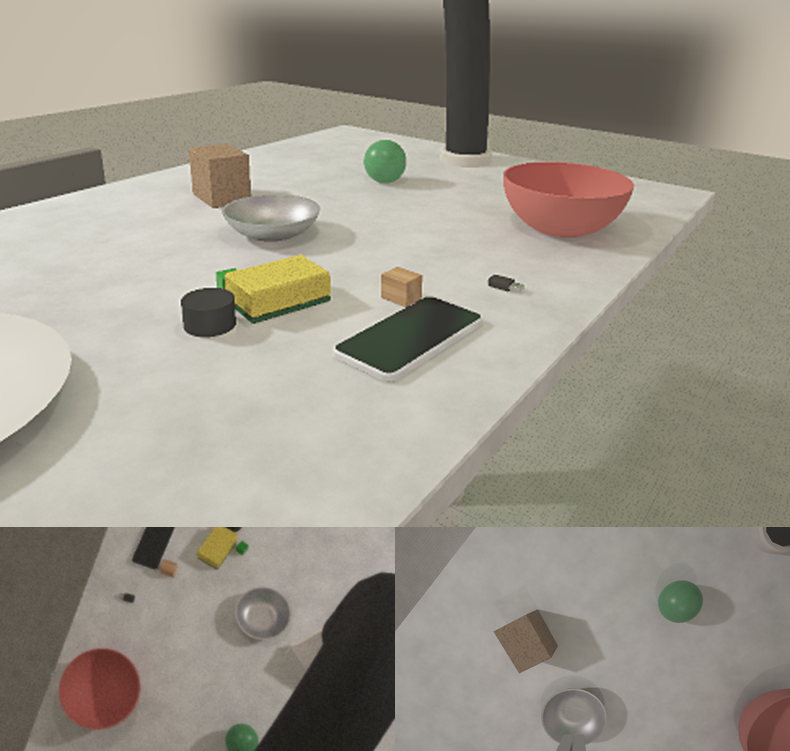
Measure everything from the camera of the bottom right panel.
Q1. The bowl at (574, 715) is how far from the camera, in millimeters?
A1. approx. 431 mm

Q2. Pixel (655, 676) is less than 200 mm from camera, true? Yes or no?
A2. no

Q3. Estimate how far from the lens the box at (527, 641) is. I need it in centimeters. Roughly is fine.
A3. approx. 33 cm

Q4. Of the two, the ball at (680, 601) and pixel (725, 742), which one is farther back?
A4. pixel (725, 742)

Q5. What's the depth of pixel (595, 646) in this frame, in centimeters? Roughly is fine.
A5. approx. 40 cm

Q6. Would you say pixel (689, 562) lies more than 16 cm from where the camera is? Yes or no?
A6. yes

